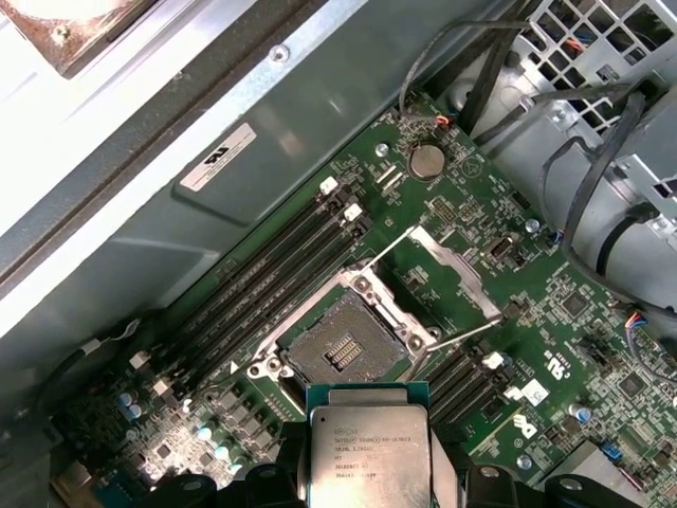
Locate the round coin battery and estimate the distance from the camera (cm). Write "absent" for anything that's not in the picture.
x=426, y=162, 24.6 cm
